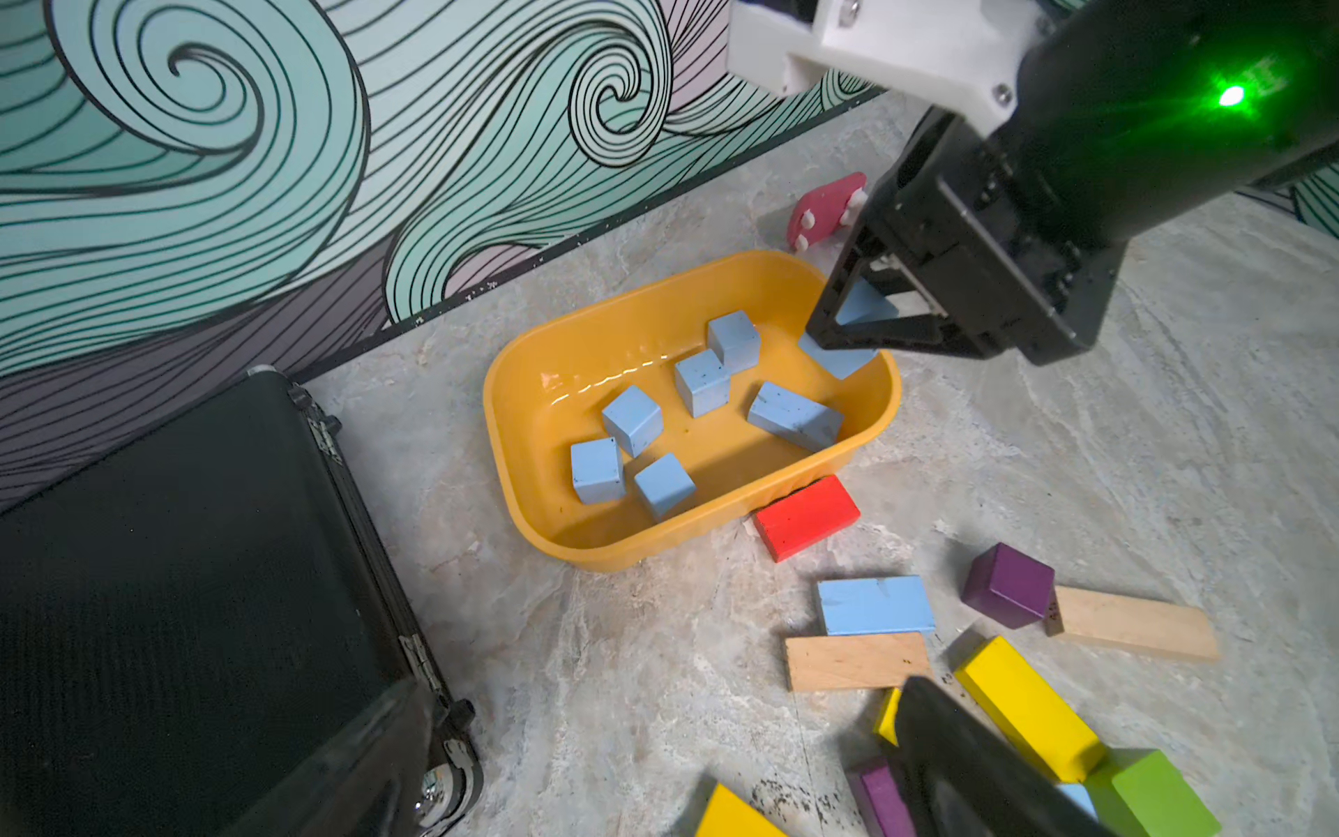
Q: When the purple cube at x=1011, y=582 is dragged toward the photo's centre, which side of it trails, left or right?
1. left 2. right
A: 2
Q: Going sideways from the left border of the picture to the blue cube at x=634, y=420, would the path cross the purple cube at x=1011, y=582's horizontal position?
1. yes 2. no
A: 2
